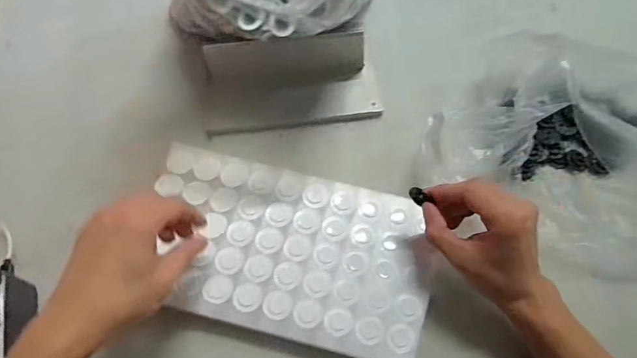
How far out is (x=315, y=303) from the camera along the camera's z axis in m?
0.416

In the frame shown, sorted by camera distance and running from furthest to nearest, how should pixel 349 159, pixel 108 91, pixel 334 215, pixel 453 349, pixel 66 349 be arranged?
pixel 108 91 → pixel 349 159 → pixel 334 215 → pixel 453 349 → pixel 66 349

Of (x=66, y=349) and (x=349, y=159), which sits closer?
(x=66, y=349)

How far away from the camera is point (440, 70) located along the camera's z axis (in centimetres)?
54.7

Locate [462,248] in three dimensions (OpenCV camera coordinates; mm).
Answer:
(120, 58, 368)

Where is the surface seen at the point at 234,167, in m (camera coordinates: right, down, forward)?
(-0.084, -0.010, 0.491)

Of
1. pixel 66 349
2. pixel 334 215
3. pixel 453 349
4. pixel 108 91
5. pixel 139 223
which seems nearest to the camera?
pixel 66 349

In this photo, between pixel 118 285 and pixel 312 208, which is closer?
pixel 118 285

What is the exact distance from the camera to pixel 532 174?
0.482 meters

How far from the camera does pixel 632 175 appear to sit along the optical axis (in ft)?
1.471

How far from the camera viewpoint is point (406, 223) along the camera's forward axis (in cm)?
44.4

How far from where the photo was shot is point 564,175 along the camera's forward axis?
48.0 centimetres

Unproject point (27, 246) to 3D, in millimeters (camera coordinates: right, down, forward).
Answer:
(-273, 66, 469)

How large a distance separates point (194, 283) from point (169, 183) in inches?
4.40

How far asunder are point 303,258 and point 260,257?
0.041 metres

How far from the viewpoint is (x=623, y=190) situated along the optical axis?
45.2 centimetres

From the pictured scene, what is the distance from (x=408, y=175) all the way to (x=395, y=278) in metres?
0.120

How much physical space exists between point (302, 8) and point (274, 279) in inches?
9.10

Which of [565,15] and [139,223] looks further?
[565,15]

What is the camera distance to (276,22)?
449mm

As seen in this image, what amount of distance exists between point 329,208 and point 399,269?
0.092m

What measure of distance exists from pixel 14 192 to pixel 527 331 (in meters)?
0.517

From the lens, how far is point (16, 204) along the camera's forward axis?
1.639 ft
